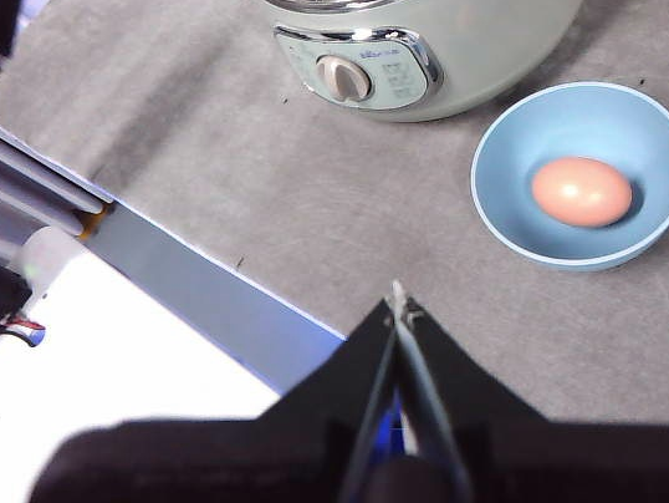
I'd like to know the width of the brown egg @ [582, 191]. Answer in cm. around 5.8 centimeters
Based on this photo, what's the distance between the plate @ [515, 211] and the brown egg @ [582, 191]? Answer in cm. around 4.6 centimeters
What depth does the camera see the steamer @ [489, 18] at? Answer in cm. around 34.7 centimeters
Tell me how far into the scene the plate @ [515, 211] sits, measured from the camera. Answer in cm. around 36.0 centimeters
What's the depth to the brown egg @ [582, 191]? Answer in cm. around 33.2 centimeters
